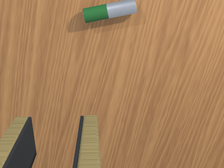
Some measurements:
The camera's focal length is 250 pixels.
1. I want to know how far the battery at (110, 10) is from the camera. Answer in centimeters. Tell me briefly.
About 29 centimeters from the camera.
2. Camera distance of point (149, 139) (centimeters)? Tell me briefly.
Maybe 39 centimeters.
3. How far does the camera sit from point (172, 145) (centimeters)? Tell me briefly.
The camera is 39 centimeters from point (172, 145).
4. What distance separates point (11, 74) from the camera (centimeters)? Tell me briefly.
Roughly 34 centimeters.
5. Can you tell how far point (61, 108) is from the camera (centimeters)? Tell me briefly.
36 centimeters, roughly.
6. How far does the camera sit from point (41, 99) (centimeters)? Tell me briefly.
Close to 36 centimeters.
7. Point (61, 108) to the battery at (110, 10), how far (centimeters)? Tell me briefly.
About 16 centimeters.
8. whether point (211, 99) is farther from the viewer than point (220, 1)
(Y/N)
Y.
